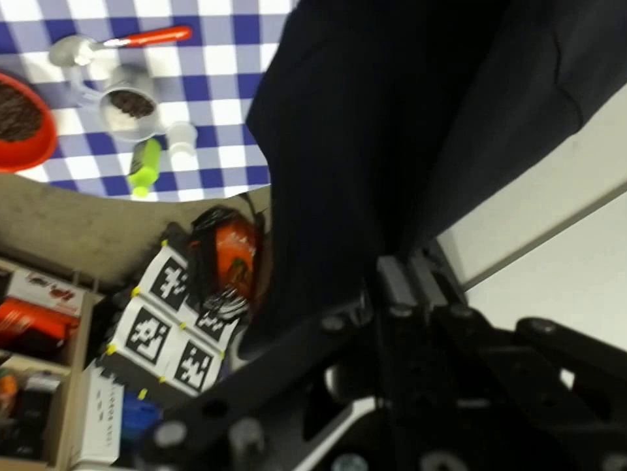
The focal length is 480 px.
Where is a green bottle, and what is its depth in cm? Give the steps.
Position in the image: (142, 177)
Edges: (138, 197), (151, 138)
Apparent size = sqrt((151 - 138)^2 + (197 - 138)^2) = 60 px
Physical size: about 9.8 cm
Depth = focal length * physical size / apparent size = 480 * 9.8 / 60 = 78.4 cm
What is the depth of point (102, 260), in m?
2.157
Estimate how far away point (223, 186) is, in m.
0.896
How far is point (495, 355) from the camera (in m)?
0.104
